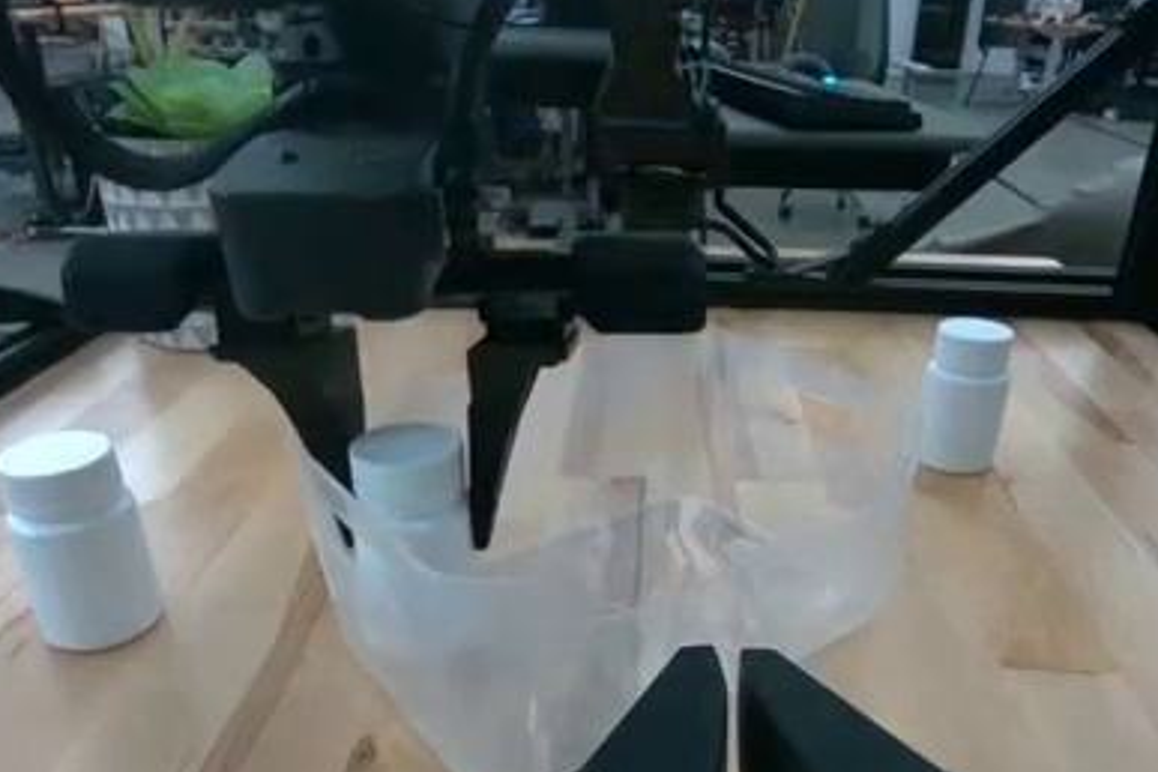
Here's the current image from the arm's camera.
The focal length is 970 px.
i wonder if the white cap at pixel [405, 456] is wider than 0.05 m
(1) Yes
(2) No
2

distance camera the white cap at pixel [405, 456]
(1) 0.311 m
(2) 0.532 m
1

